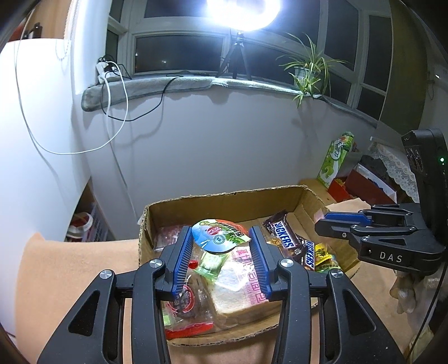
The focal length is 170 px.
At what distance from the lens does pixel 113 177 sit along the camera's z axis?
1.856 ft

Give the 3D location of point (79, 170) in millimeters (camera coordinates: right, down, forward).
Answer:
(-483, -54, 442)

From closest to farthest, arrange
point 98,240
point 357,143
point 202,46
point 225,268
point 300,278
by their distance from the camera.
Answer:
point 300,278 → point 225,268 → point 98,240 → point 357,143 → point 202,46

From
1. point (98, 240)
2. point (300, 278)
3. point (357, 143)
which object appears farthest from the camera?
point (357, 143)

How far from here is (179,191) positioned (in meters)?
0.687

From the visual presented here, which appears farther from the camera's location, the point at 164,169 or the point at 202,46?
the point at 202,46

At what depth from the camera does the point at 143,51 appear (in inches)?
33.16

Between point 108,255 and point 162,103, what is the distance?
0.448 m

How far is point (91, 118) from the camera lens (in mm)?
413

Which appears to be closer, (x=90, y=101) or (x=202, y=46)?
(x=90, y=101)

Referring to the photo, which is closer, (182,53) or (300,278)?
(300,278)

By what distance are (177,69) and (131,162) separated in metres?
0.884

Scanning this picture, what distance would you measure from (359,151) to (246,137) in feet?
2.346

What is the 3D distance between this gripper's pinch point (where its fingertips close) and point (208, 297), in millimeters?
80

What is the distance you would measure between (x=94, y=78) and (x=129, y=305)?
75.5cm

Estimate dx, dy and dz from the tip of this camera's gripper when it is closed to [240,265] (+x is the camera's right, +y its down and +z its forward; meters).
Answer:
(0.023, 0.054, 0.048)

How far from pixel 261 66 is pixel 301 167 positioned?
0.906 m

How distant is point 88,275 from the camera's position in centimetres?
16.3

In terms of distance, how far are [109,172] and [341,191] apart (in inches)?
40.61

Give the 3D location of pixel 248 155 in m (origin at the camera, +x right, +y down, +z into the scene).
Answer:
(0.107, -0.122, 0.665)

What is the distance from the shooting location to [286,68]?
1.867ft

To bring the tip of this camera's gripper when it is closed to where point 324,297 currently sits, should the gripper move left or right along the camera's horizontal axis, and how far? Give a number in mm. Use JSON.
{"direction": "right", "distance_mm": 49}

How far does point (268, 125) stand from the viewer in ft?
1.998

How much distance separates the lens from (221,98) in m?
0.505

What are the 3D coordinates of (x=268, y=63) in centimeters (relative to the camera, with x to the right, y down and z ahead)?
(38.1, -98.3, 107.7)

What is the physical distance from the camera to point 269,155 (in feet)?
2.277

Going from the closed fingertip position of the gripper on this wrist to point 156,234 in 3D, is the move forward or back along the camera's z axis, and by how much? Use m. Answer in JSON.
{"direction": "forward", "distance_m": 0.077}
